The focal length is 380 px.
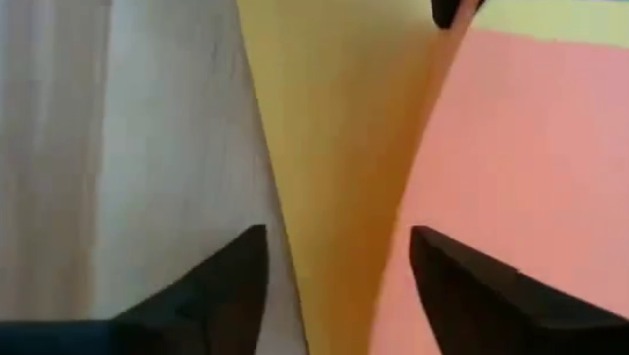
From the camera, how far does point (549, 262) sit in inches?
7.57

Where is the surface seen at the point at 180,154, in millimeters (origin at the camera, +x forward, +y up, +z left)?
(122, 7, 44)

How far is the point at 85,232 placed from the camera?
0.107 meters

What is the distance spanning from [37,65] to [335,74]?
0.099 meters

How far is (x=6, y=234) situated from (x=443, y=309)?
0.114 m

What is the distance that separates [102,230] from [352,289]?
0.287 ft

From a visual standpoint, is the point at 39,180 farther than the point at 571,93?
No

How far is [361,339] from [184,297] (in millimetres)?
97

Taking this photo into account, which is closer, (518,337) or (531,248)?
(518,337)

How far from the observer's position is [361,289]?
0.469ft

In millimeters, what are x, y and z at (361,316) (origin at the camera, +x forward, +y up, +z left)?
(141, -52, -18)

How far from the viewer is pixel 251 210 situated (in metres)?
0.130

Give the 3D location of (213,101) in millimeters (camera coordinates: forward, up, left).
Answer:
(129, 26, 35)

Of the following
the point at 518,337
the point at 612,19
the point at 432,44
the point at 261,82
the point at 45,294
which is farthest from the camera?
the point at 612,19

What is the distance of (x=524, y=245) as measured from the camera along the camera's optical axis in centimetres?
18.6

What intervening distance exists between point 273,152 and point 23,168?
74 mm

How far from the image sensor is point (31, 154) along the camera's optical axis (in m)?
0.104

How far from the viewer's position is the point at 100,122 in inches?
4.43

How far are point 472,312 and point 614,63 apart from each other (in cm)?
26.1

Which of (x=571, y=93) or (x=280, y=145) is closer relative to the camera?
(x=280, y=145)

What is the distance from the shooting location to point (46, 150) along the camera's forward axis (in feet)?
0.346

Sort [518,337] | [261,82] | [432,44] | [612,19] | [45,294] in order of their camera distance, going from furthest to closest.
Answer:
[612,19]
[432,44]
[261,82]
[45,294]
[518,337]

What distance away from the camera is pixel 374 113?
0.513 ft
